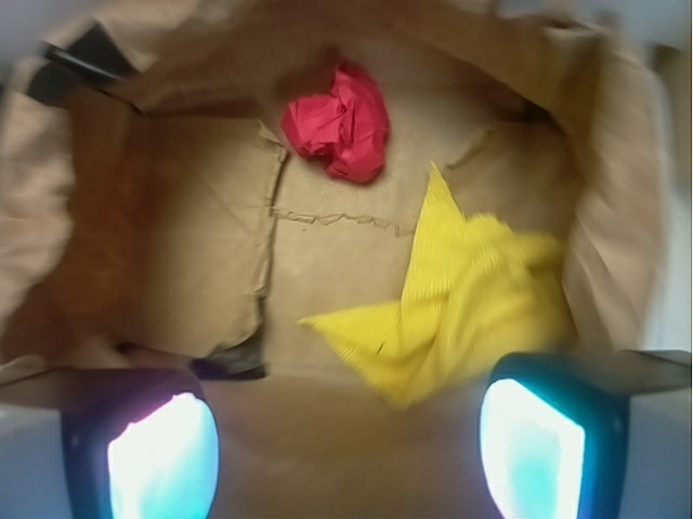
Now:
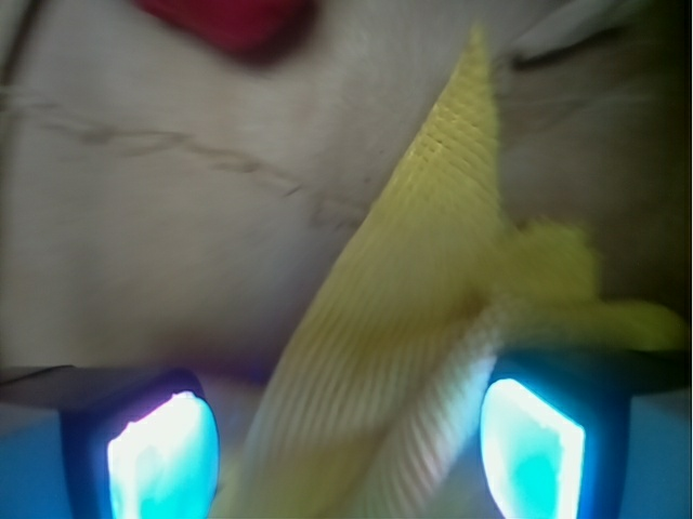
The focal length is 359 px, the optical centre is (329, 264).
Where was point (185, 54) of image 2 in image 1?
[341, 187]
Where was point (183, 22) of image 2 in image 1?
[341, 177]
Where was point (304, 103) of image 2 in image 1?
[385, 194]
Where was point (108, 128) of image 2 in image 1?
[316, 216]
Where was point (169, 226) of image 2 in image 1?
[343, 247]
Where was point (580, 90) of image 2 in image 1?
[477, 168]
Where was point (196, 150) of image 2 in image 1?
[349, 218]
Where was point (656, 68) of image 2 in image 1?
[506, 151]
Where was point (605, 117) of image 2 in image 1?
[490, 174]
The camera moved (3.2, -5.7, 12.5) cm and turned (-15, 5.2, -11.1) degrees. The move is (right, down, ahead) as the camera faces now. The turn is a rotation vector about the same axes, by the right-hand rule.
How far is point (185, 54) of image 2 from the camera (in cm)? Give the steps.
Match in image 1: (341, 187)
Lens distortion: too large to triangulate
Depth ≈ 7.1 cm
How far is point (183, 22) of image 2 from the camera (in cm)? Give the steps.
Match in image 1: (341, 177)
Lens distortion: too large to triangulate
Depth ≈ 6.7 cm
